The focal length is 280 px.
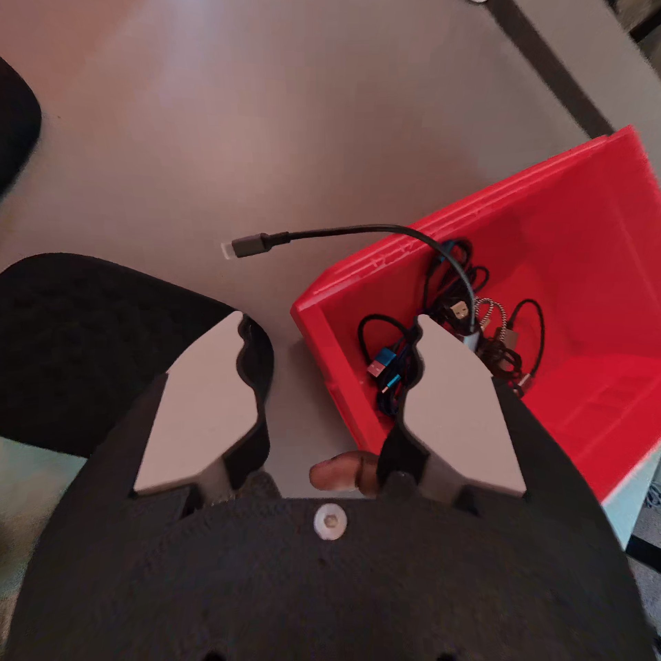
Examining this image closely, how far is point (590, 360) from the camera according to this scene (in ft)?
0.988

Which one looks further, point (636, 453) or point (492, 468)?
point (636, 453)

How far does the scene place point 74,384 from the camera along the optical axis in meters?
0.178

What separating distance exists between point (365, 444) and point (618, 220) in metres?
0.291

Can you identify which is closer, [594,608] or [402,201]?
[594,608]

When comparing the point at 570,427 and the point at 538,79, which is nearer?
the point at 570,427

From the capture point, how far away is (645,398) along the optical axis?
0.231 meters

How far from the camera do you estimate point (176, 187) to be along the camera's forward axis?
0.219 meters

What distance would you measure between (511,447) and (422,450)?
0.021 meters

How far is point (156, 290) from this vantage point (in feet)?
0.636

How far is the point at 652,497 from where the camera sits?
133.4cm

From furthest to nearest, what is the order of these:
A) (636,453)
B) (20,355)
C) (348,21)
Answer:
1. (348,21)
2. (636,453)
3. (20,355)

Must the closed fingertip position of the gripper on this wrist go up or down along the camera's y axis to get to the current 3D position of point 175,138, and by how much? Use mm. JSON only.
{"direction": "up", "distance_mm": 145}

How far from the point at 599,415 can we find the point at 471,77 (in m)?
0.369

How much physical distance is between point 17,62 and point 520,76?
0.479m

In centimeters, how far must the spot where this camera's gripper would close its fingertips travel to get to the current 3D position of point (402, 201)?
19.1

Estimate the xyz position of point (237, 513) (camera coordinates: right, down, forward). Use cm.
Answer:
(-1.7, 3.4, 5.1)

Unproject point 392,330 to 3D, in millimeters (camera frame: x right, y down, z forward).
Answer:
(58, 0, 261)

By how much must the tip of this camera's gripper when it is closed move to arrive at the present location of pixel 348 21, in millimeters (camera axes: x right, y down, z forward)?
(18, -294, 126)

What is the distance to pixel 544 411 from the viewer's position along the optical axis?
267mm

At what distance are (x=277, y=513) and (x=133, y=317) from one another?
0.626 ft

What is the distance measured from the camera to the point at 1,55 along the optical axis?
19.3 centimetres

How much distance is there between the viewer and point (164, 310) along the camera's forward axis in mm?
194

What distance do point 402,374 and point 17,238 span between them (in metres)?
0.301

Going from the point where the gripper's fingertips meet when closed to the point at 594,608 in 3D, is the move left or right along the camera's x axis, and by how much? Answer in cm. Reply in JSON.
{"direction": "right", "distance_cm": 4.2}

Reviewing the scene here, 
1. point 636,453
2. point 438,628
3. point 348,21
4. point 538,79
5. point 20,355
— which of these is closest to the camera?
point 438,628

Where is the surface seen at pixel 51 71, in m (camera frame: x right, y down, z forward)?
(-0.202, -0.188, 0.201)
